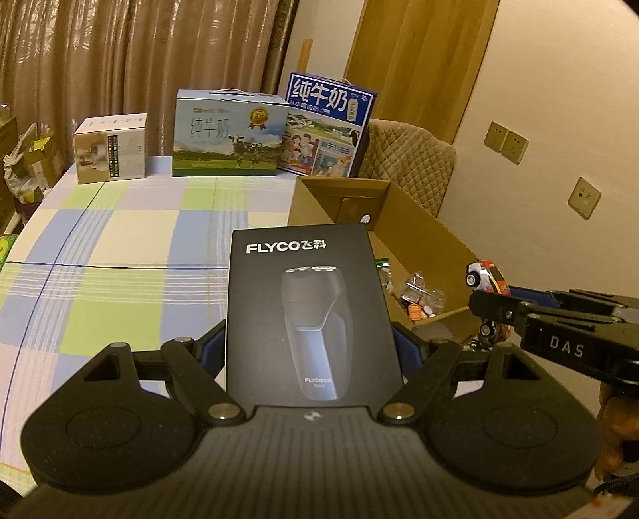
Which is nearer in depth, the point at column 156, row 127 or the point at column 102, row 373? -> The point at column 102, row 373
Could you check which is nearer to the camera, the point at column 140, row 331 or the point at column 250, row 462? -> The point at column 250, row 462
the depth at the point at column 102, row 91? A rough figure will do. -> 1098 millimetres
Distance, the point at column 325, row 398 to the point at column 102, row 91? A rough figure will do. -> 1740 millimetres
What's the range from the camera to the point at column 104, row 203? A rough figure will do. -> 520 millimetres
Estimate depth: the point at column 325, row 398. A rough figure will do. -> 113 millimetres
